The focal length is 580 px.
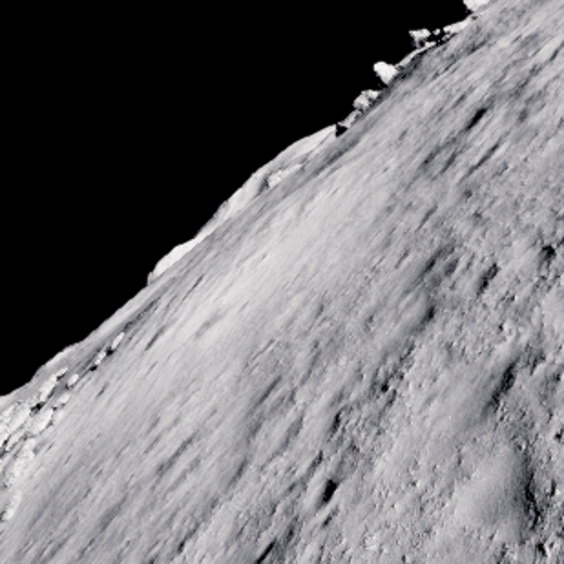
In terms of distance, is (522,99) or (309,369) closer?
(309,369)

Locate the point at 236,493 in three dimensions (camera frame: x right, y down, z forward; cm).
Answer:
(-64, 334, 987)

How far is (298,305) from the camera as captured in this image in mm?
14290

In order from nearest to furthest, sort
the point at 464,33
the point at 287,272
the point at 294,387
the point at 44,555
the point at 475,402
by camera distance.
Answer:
the point at 475,402 < the point at 294,387 < the point at 44,555 < the point at 287,272 < the point at 464,33

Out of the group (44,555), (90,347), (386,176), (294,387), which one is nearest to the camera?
(294,387)

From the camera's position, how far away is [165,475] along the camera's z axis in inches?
490

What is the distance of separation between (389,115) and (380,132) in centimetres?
414

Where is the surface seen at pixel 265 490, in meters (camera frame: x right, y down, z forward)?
(-0.17, 3.12, 9.31)

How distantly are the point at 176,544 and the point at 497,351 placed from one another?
20.0 ft

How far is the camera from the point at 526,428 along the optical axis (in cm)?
610

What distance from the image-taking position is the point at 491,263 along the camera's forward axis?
9186 millimetres

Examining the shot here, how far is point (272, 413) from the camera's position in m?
11.0

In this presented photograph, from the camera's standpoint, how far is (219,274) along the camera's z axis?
19905 mm

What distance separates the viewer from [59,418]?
20.4 m

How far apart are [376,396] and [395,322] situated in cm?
177

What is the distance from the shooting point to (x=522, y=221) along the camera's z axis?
9.47 metres

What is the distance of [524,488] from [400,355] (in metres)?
3.75

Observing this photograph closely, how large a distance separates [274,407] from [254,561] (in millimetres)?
3260

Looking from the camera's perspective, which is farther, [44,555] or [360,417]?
[44,555]

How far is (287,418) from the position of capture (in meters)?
10.5

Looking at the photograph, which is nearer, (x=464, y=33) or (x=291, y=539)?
(x=291, y=539)

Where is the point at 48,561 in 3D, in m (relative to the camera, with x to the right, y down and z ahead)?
(-4.73, 5.76, 13.62)

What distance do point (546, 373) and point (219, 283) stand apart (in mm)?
13735
